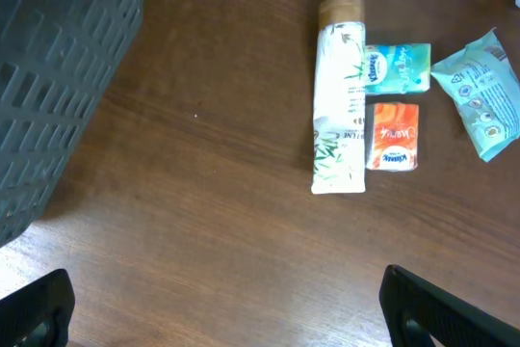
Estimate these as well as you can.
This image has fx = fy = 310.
Aligning with the dark grey basket at [7, 125]. Lateral correction? Vertical correction in metres?
0.160 m left; 0.005 m up

The white tube at [338, 106] closer than 0.12 m to the fingertips? (Y/N)
N

gripper pushed 0.2 m where it points... still short of the dark grey basket at [7, 125]? (Y/N)
N

